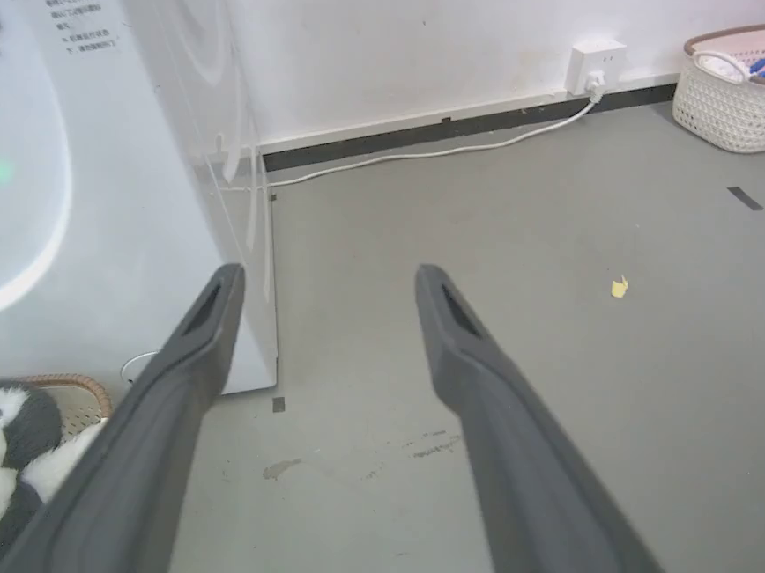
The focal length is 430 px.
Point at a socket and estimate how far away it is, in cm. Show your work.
Location: (596, 55)
Endpoints: (569, 66), (624, 66)
Apparent size = 624 - 569 = 55 px
Physical size ≈ 12.4 cm
Depth = focal length * physical size / apparent size = 430 * 12.4 / 55 = 96.9 cm
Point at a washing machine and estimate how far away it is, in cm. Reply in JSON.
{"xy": [12, 197], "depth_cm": 37.0}
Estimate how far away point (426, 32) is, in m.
0.83
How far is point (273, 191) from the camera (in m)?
0.95
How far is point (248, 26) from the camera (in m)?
0.78
